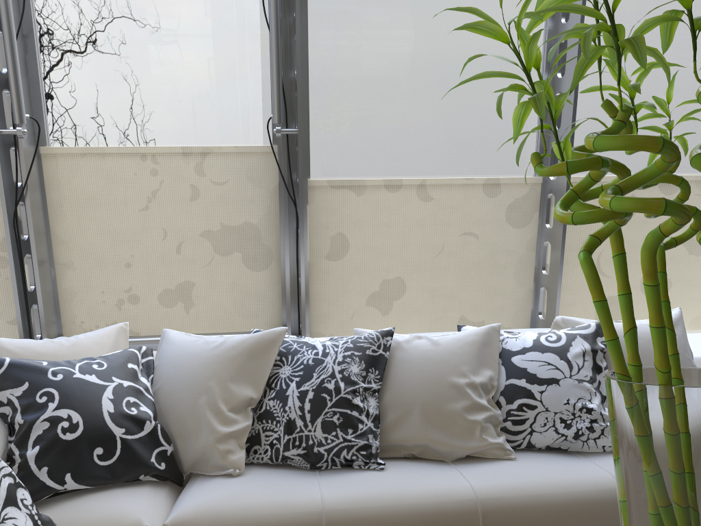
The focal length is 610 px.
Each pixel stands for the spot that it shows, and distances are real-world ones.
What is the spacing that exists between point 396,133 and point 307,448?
6.99 feet

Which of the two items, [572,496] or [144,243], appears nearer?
[572,496]

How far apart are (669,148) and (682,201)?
0.42 metres

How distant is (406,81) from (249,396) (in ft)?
7.23

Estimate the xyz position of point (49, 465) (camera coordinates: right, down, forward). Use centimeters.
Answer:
(-88, 59, 177)

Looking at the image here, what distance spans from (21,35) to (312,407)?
8.51ft

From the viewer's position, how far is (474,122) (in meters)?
3.65

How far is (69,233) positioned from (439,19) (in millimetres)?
2443

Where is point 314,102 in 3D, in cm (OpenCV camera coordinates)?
(-21, -93, 351)

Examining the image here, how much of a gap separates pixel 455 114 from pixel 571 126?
665 millimetres

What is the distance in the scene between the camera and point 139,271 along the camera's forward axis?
3.56 meters

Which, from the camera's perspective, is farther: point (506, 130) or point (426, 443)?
point (506, 130)

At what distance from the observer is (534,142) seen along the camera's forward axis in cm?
373

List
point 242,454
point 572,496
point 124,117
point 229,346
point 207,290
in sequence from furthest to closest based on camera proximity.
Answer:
point 207,290 > point 124,117 > point 229,346 > point 242,454 > point 572,496

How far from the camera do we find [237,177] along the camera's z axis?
3.50 meters

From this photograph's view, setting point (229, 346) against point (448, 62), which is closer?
point (229, 346)

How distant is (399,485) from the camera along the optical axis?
6.09 ft

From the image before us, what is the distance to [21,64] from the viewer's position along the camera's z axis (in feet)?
10.5

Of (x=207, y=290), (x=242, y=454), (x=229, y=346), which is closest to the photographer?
(x=242, y=454)

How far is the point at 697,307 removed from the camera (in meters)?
4.07

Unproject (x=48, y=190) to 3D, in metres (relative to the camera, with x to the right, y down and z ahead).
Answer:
(-1.68, -0.40, 3.39)

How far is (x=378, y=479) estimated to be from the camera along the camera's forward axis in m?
1.91

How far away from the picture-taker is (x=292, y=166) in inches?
140
